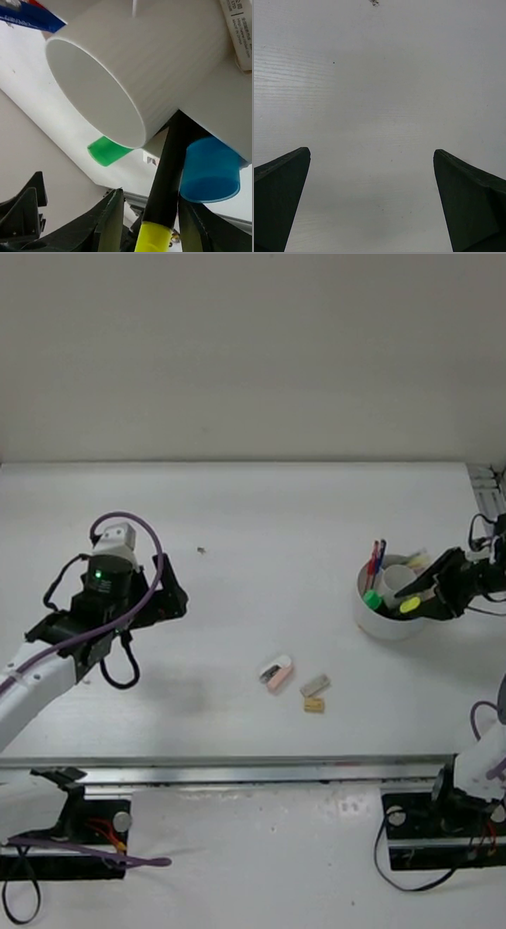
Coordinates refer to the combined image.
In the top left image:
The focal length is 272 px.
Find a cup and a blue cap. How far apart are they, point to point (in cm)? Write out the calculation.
Cup: pixel (112, 69), depth ~ 9.7 cm
Blue cap: pixel (209, 170), depth ~ 12.1 cm
Gap in the image plane ~ 5.5 cm
Depth gap = 12.1 - 9.7 = 2.4 cm
Total distance = sqrt(gap in the image plane**2 + depth gap**2) = sqrt(5.5**2 + 2.4**2) = 6.0 cm
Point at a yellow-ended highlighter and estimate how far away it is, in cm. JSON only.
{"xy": [156, 249], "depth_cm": 12.6}
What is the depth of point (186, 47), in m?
0.11
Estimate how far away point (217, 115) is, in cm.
13.1
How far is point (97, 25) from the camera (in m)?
0.10
